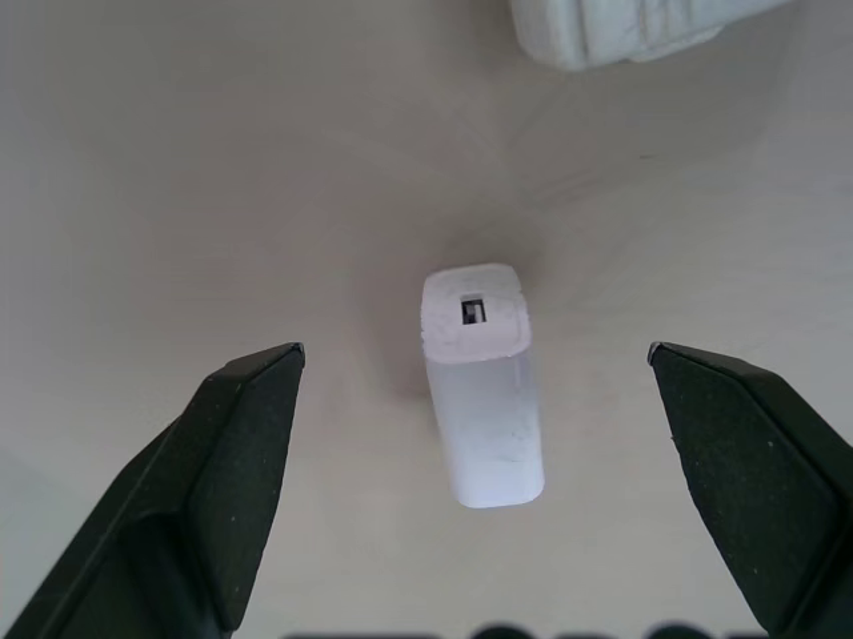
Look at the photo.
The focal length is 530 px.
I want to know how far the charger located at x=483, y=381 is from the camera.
Approximately 112 millimetres.
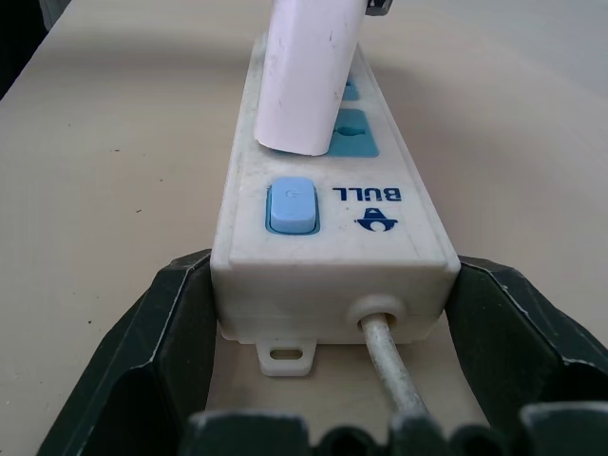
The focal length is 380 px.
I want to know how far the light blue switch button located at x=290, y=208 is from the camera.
Approximately 84 millimetres.
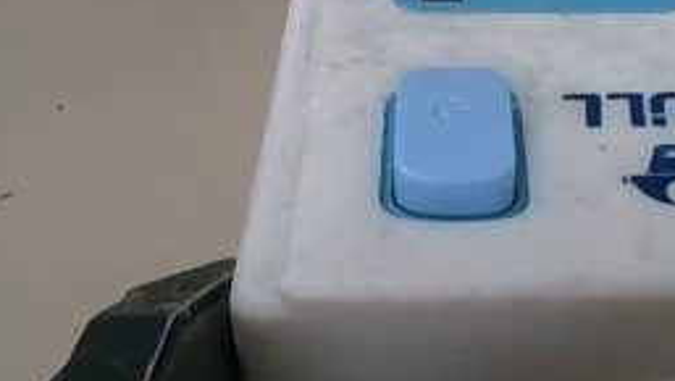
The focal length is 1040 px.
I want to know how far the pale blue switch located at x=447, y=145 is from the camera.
Approximately 86 millimetres.
